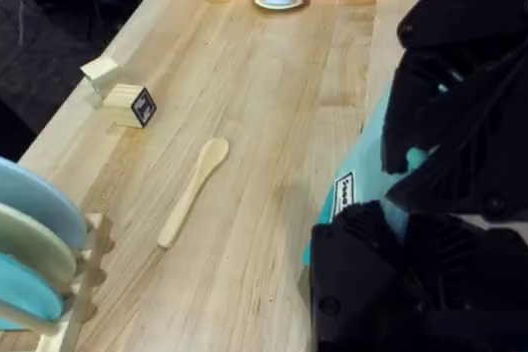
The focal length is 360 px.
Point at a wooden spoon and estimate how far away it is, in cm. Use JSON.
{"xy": [194, 189], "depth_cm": 30.6}
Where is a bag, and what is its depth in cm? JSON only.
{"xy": [363, 159], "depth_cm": 19.1}
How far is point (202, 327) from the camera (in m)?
0.245
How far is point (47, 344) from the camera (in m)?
0.229
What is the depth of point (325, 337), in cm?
9.4
